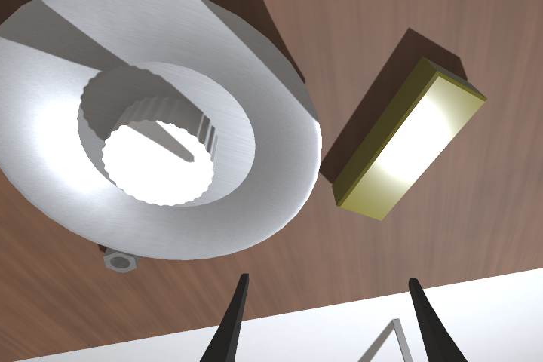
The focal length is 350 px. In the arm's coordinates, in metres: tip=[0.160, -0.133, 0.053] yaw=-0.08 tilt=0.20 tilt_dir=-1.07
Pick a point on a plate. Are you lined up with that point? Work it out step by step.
Plate: pixel (123, 61)
Going straight down, the gripper lands at: (312, 186)
Offset right in the picture ≈ -0.087 m
Offset up in the picture ≈ 0.069 m
Picture right, in the arm's axes = (cos(yaw), sin(yaw)) = (cos(-0.08), sin(-0.08)) = (0.997, -0.080)
Picture up, in the arm's axes = (-sin(yaw), cos(yaw)) = (0.080, 0.997)
Move = offset right × picture right + offset up × picture up = -0.087 × (0.997, -0.080) + 0.069 × (0.080, 0.997) = (-0.081, 0.076) m
Goal = tip + move = (0.160, -0.133) + (-0.081, 0.076) = (0.079, -0.057) m
Length of the move = √((-0.081)² + 0.076²) = 0.111 m
Lined up (within 0.02 m)? 0.111 ≥ 0.02, so no
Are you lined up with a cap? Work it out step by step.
Cap: pixel (161, 151)
Going straight down, the gripper lands at: (312, 186)
Offset right in the picture ≈ -0.073 m
Offset up in the picture ≈ 0.035 m
Picture right, in the arm's axes = (cos(yaw), sin(yaw)) = (cos(-0.08), sin(-0.08)) = (0.997, -0.080)
Picture up, in the arm's axes = (-sin(yaw), cos(yaw)) = (0.080, 0.997)
Move = offset right × picture right + offset up × picture up = -0.073 × (0.997, -0.080) + 0.035 × (0.080, 0.997) = (-0.070, 0.041) m
Goal = tip + move = (0.160, -0.133) + (-0.070, 0.041) = (0.090, -0.092) m
Length of the move = √((-0.070)² + 0.041²) = 0.081 m
Lined up (within 0.02 m)? 0.081 ≥ 0.02, so no
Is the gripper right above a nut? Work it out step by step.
Nut: pixel (120, 262)
Going straight down, the gripper lands at: (312, 186)
Offset right in the picture ≈ -0.131 m
Offset up in the picture ≈ -0.070 m
Picture right, in the arm's axes = (cos(yaw), sin(yaw)) = (cos(-0.08), sin(-0.08)) = (0.997, -0.080)
Picture up, in the arm's axes = (-sin(yaw), cos(yaw)) = (0.080, 0.997)
Move = offset right × picture right + offset up × picture up = -0.131 × (0.997, -0.080) + (-0.070) × (0.080, 0.997) = (-0.136, -0.059) m
Goal = tip + move = (0.160, -0.133) + (-0.136, -0.059) = (0.024, -0.192) m
Length of the move = √((-0.136)² + (-0.059)²) = 0.148 m
Lined up (within 0.02 m)? 0.148 ≥ 0.02, so no
